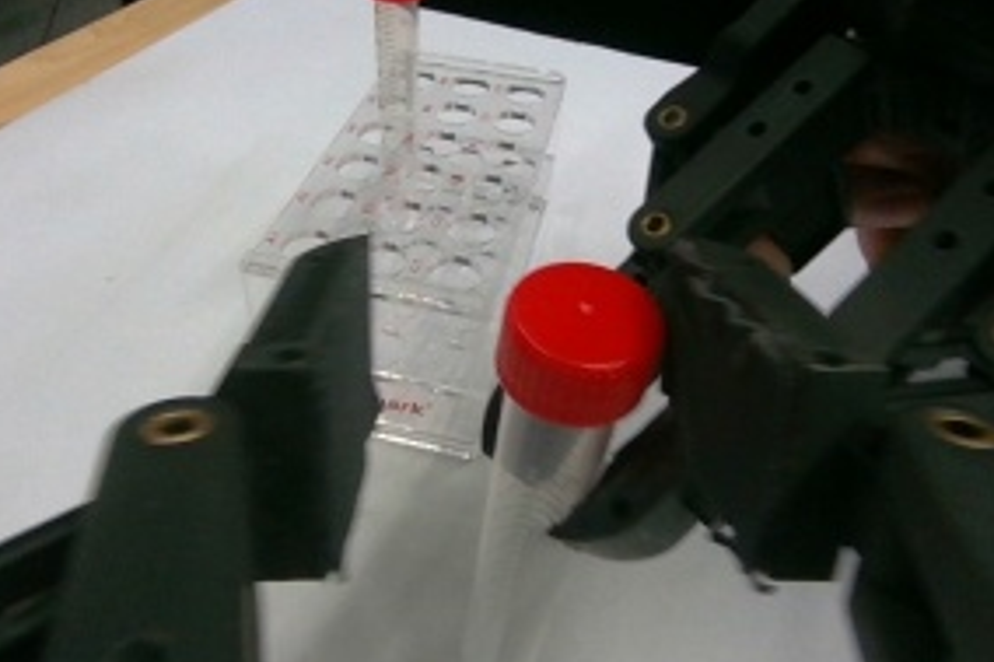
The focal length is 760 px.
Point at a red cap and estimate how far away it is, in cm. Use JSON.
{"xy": [582, 316], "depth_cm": 9.8}
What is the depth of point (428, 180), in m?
0.275
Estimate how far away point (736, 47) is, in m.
0.137
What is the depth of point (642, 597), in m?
0.231
